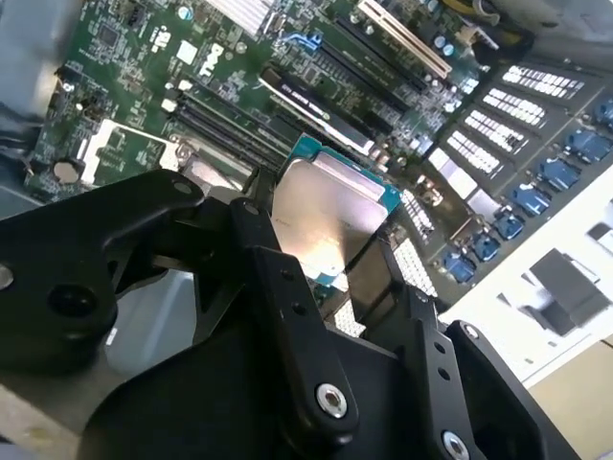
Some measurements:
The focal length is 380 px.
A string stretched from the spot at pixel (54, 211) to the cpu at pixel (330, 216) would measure 3 inches.
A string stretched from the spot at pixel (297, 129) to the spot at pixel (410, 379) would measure 11 inches.
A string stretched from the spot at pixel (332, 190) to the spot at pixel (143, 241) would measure 3 inches.
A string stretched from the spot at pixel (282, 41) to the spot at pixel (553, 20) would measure 7 inches.
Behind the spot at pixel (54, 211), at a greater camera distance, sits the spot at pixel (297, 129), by 10 inches.
